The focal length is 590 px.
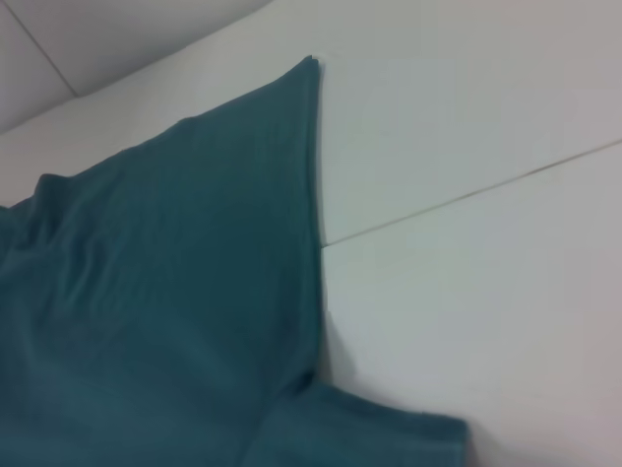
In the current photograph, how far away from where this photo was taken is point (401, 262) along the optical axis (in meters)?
0.357

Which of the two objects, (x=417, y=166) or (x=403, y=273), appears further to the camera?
(x=417, y=166)

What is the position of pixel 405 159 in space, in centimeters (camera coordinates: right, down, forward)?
(6.9, -5.4, 43.3)

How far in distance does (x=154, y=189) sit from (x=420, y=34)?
11.71 inches

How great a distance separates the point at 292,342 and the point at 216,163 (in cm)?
27.2

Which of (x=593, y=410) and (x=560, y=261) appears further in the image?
(x=560, y=261)

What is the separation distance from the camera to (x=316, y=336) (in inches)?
13.32

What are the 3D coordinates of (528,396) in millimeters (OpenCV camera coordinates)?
(95, 71, 261)

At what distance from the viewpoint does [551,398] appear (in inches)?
10.07

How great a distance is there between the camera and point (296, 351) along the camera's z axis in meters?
0.338

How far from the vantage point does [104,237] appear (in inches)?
22.04

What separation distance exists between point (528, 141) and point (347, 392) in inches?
7.98

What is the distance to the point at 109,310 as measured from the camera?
1.530 ft

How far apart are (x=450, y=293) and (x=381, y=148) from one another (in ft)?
0.552

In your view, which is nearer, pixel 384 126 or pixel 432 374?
pixel 432 374

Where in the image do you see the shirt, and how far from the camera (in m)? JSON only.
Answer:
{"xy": [173, 291], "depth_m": 0.446}

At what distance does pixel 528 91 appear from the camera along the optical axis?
0.423m

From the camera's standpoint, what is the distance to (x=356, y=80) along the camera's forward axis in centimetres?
56.3
